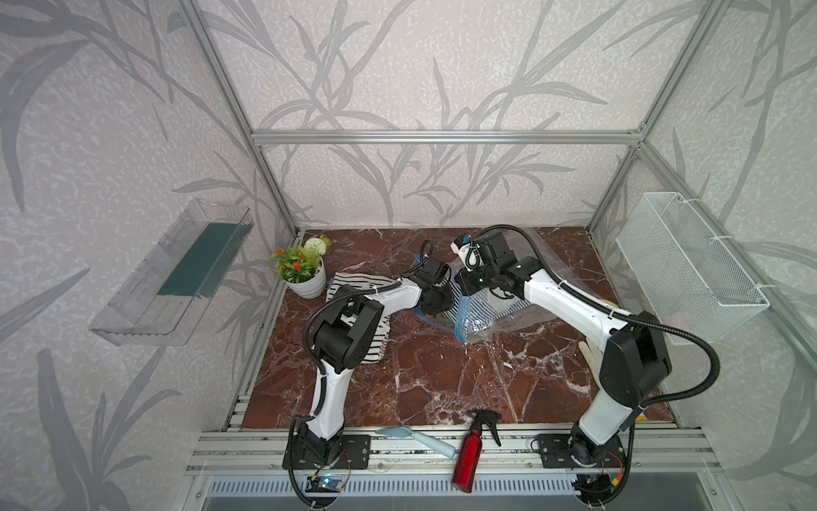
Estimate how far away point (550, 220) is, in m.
1.263
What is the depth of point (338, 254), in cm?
115.6
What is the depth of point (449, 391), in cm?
84.6
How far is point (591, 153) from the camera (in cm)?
103.4
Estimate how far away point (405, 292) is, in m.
0.697
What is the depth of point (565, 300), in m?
0.545
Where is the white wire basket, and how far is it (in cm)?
(692, 282), 65.6 cm
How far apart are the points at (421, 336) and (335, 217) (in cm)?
60.2
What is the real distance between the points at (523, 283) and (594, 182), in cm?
73.2
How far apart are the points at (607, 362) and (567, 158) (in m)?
0.776
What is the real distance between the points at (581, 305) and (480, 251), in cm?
24.4
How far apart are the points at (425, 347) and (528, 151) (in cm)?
70.9
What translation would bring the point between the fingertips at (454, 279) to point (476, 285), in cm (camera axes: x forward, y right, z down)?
-10.6, 4.7, 0.7
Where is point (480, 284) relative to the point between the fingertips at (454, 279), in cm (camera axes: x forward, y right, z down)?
-12.3, 5.3, 0.1
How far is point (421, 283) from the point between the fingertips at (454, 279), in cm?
14.7
